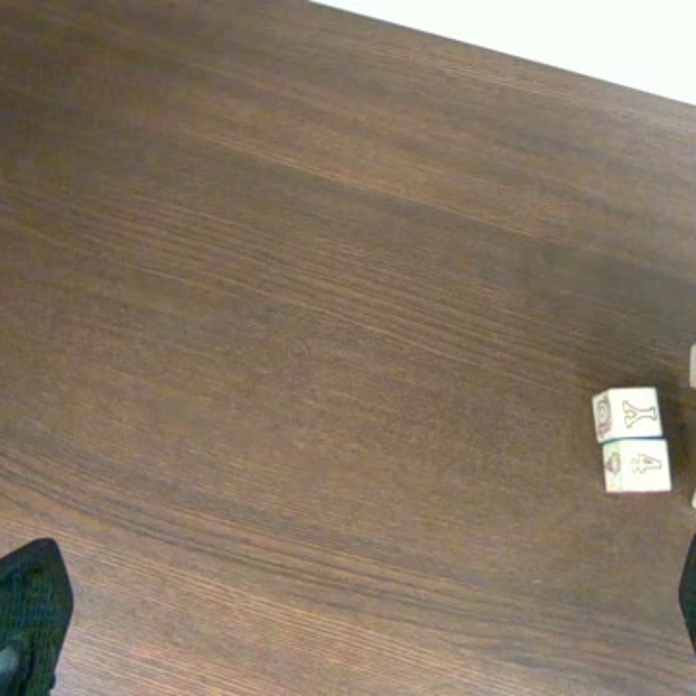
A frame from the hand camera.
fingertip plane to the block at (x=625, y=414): 10.1 in.
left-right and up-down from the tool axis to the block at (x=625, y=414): Right by 5.9 in / down by 5.2 in.
